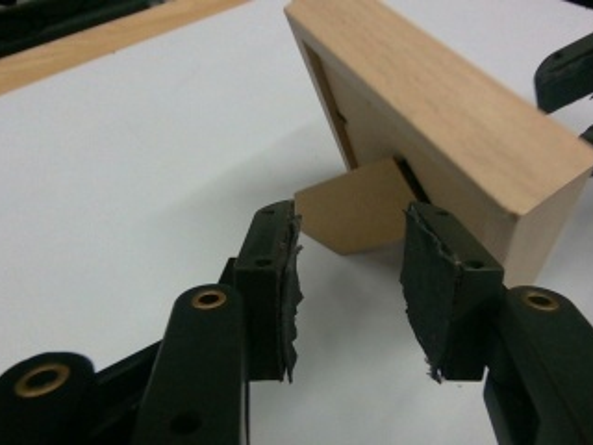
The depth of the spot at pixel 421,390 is 0.174 m.
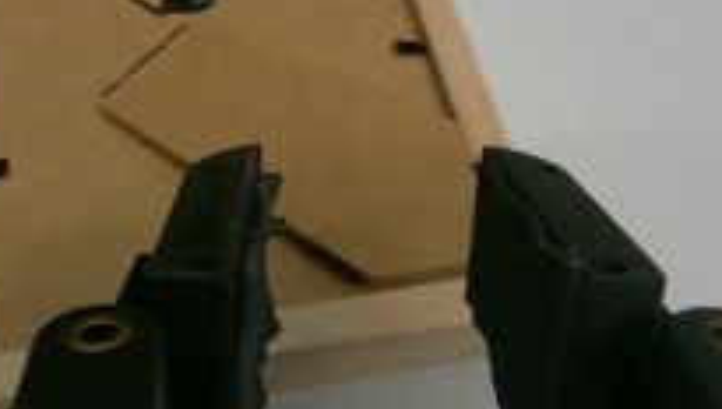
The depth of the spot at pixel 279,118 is 0.164 m.
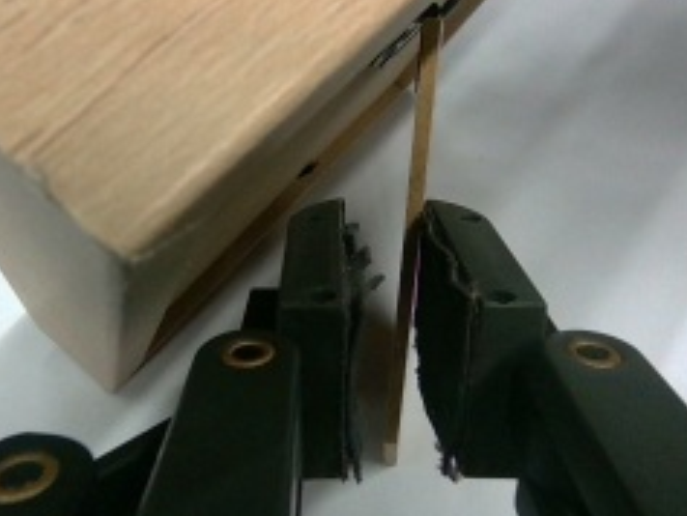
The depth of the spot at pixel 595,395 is 0.062 m.
